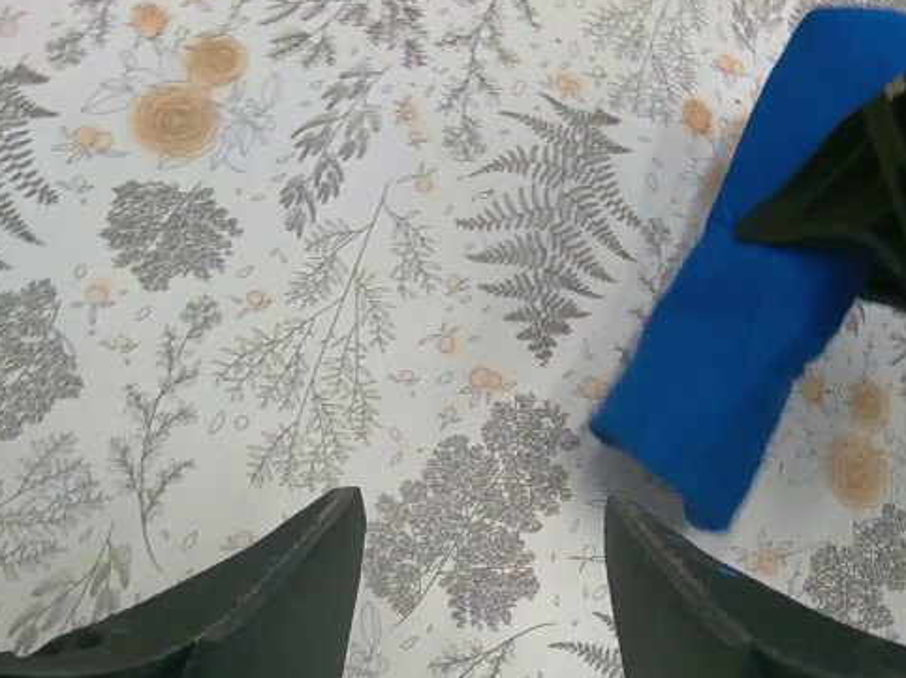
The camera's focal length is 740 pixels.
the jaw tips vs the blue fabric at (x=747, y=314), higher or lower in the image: Lower
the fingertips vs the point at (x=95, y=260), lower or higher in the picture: Lower
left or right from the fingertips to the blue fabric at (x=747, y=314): Right
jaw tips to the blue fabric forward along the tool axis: 16 cm
